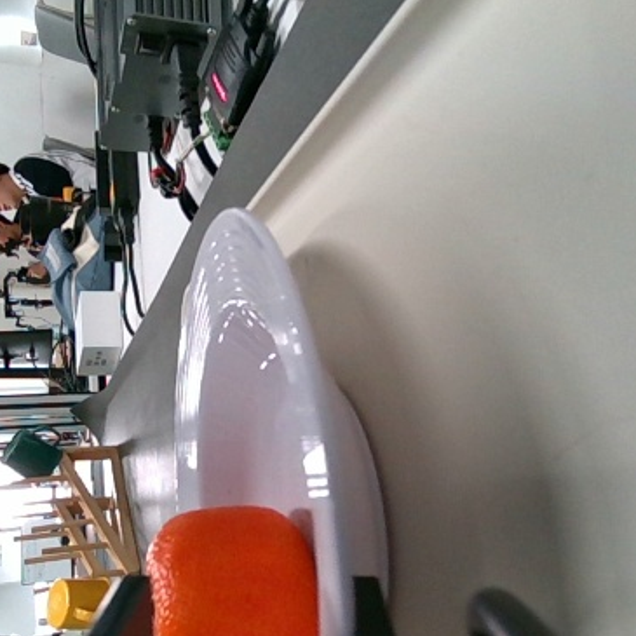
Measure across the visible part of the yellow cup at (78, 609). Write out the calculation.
True span ~ 6.3 cm
Opposite edges: (78, 579), (78, 628)
Span in the image = 628 - 579 = 49 px
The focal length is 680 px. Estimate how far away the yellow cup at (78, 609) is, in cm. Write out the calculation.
Depth = focal length * true span / span in the image = 680 * 6.3 / 49 = 87.4 cm
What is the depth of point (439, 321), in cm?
16.4
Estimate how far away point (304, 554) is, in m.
0.233
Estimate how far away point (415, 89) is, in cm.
17.2
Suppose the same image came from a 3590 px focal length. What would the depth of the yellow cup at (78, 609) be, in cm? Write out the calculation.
Depth = focal length * true span / span in the image = 3590 * 6.3 / 49 = 461.6 cm
